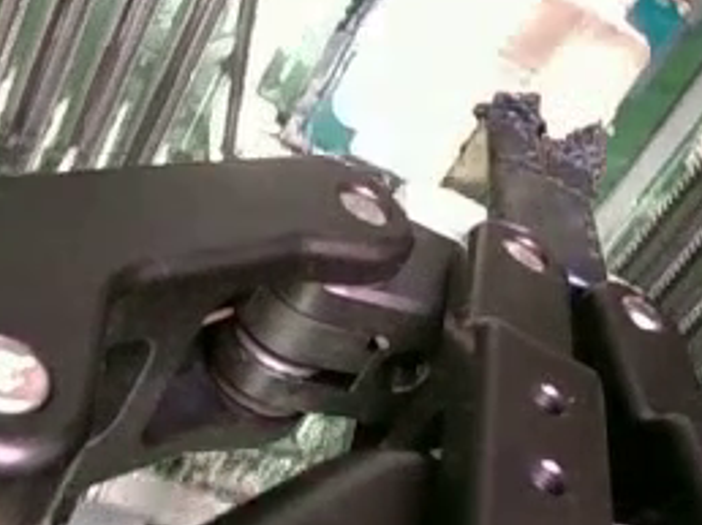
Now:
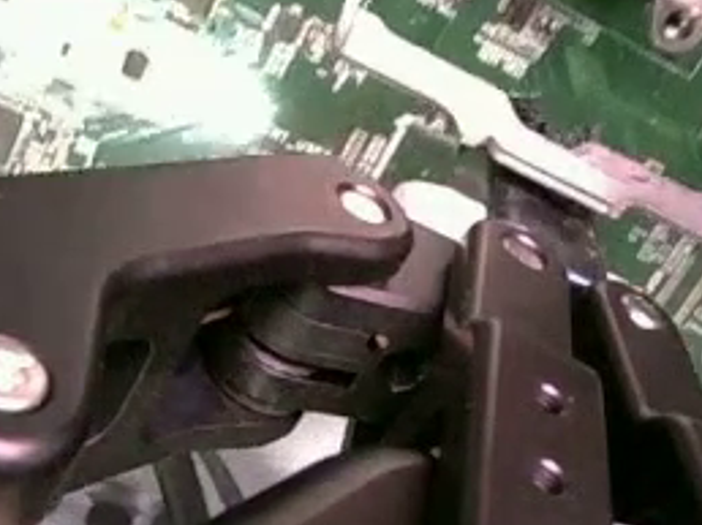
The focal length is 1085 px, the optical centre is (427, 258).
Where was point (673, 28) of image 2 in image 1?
hidden
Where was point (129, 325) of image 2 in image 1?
on the gripper
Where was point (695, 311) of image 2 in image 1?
hidden
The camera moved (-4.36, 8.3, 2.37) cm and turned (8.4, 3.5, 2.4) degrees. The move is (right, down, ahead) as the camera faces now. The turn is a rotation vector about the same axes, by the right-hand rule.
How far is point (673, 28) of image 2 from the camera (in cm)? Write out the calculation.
Same point in image 1: hidden, so can't triangulate
Estimated depth ≈ 19.1 cm
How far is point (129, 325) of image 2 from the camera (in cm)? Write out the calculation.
Same point in image 1: it moves with the camera, so can't triangulate
Estimated depth ≈ 9.1 cm
